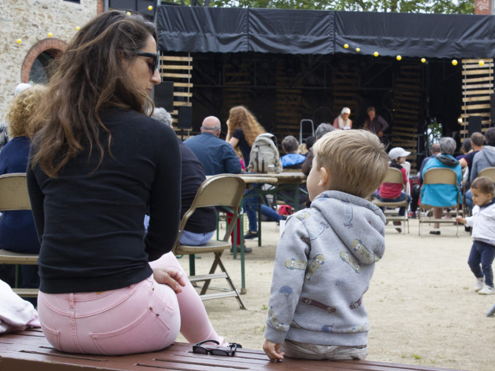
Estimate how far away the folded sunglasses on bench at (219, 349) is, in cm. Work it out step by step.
Edge pixels: (195, 344), (241, 348)
True size ≈ 15.2 cm
Apparent size = √((241 − 195)² + (348 − 344)²) = 46 px
Focal length ≈ 690 px
Depth = focal length × true size ÷ apparent size = 690 × 15.2 ÷ 46 = 228.0 cm
